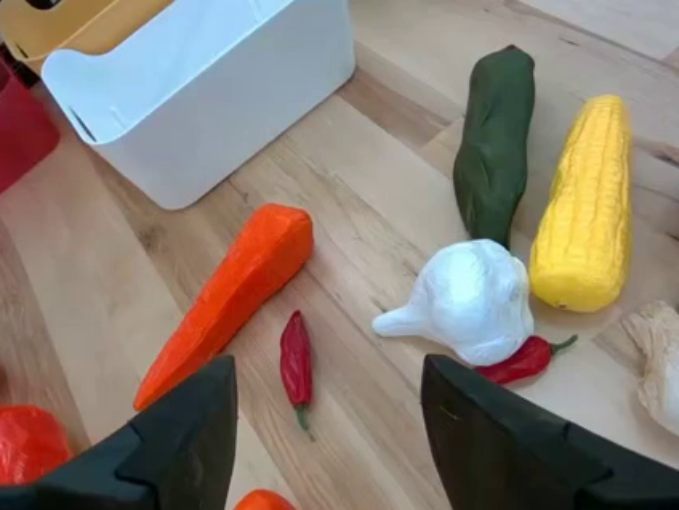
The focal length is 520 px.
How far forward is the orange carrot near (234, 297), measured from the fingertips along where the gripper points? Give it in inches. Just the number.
7
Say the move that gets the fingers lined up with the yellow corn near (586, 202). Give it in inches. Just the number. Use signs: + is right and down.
(5, 0)
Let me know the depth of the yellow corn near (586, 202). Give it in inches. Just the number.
9
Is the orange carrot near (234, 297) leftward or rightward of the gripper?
left
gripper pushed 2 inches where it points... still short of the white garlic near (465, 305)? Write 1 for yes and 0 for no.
1
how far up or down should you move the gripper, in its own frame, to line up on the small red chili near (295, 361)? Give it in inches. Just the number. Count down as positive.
3
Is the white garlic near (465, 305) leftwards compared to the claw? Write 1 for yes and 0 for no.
0
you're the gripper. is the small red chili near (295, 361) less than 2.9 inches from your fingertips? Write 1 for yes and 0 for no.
0
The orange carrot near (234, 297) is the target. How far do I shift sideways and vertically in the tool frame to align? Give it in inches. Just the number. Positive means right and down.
(-1, 2)
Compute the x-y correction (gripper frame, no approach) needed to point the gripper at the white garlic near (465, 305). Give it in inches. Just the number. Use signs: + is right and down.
(3, 1)
